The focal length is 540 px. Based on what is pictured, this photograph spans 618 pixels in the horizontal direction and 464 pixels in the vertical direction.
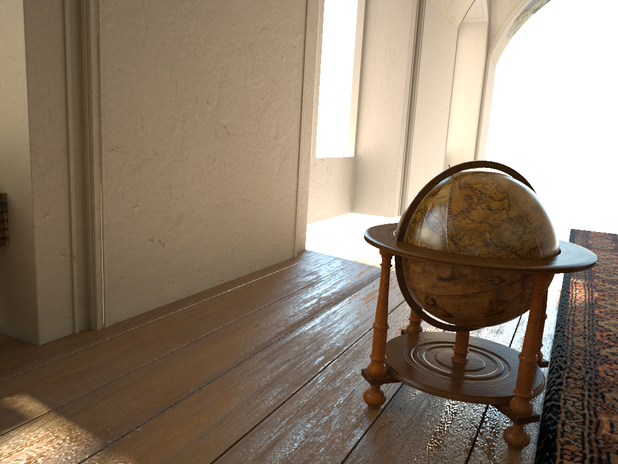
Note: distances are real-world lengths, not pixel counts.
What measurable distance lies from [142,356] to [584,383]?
2953 mm

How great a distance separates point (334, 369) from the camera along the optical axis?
3.59 meters

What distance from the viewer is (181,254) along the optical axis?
15.7 ft

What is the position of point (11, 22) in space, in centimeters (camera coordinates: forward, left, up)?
(333, 186, 137)

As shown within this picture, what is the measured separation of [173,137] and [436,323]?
2.68 metres

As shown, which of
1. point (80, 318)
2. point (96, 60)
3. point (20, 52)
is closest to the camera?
point (20, 52)

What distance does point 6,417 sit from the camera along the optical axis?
2788 millimetres

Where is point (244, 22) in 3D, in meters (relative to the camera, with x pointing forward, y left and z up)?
(5.15, 0.62, 2.12)

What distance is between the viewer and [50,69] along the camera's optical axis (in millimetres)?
3482

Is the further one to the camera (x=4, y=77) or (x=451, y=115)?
(x=451, y=115)

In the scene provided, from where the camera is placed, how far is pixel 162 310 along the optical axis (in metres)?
4.52

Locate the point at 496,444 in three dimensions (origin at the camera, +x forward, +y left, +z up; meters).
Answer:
(2.80, -0.98, -1.05)

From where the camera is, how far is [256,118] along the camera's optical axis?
5569 mm

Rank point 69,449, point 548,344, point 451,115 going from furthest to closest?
point 451,115 → point 548,344 → point 69,449

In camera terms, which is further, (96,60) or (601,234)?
(601,234)

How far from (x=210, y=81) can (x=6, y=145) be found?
74.2 inches

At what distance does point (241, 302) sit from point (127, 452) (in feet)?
7.81

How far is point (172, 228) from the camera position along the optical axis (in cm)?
463

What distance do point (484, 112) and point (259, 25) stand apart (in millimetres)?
14047

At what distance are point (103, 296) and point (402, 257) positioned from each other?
234cm

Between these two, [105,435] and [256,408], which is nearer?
[105,435]

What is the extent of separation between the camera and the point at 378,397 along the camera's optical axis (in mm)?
3065

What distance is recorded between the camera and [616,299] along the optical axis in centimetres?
557
